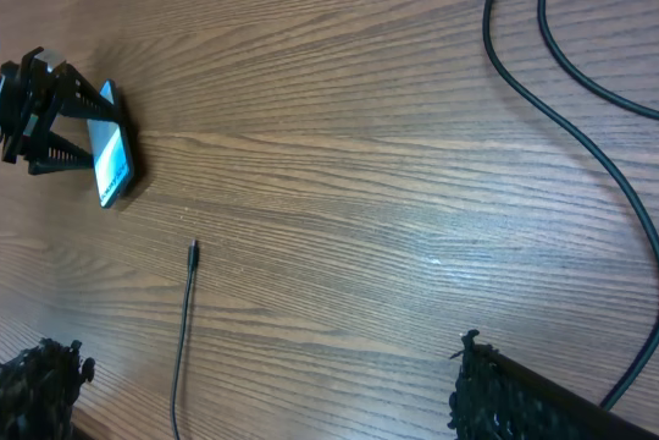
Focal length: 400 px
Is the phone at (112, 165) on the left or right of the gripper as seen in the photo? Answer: left
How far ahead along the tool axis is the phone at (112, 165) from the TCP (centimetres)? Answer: 36.3
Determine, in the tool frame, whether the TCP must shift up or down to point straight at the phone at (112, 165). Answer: down
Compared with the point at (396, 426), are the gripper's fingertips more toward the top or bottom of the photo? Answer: top
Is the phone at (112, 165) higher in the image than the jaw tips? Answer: yes
